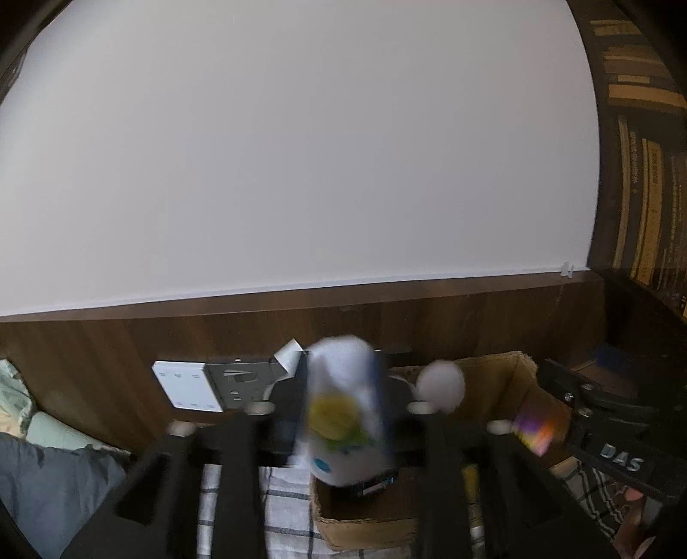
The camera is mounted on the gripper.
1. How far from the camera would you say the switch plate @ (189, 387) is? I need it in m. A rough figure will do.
0.30 meters, roughly.
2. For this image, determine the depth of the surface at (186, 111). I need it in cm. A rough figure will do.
About 20 centimeters.
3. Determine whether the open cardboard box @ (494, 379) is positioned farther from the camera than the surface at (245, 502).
Yes.
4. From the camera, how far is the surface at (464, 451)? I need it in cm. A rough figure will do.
It's roughly 6 centimeters from the lens.
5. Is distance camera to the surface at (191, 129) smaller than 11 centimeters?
No.
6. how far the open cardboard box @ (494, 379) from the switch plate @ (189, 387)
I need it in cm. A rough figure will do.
The distance is about 38 centimeters.
